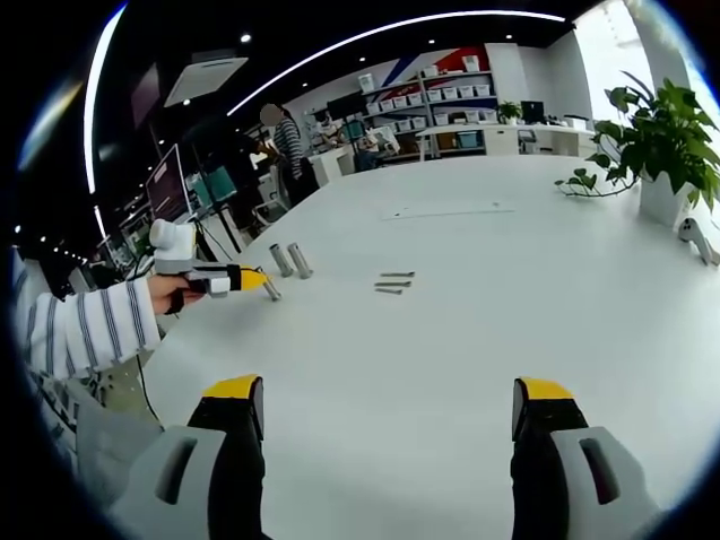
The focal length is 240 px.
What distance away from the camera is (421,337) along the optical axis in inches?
9.68

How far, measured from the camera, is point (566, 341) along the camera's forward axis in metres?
0.17

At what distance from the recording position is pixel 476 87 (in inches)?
130.49

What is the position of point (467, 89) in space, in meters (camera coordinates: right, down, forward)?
(2.062, -3.652, 3.424)

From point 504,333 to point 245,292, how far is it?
46.1cm

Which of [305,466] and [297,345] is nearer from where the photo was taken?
[305,466]

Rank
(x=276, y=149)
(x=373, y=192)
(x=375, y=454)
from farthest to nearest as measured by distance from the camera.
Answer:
(x=276, y=149) → (x=373, y=192) → (x=375, y=454)

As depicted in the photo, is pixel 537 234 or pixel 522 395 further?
pixel 537 234

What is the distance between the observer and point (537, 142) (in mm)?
2921

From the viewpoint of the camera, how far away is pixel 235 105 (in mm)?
3698

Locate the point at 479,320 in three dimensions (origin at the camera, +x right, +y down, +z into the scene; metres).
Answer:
(0.131, 0.055, 0.235)

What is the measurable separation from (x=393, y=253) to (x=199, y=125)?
1993 millimetres

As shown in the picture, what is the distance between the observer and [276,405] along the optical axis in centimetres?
22.3

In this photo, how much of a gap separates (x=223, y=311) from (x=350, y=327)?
0.30m

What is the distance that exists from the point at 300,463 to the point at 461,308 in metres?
0.24

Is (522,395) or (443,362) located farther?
(443,362)

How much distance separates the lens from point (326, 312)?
33.1 centimetres

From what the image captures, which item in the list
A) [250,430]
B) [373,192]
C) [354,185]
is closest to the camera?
[250,430]

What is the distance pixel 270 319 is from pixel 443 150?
5.07 meters

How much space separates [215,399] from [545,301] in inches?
12.71

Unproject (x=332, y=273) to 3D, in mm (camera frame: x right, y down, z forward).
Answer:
(-46, 7, 408)

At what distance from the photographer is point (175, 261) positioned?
0.25m

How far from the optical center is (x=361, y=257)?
42.6cm
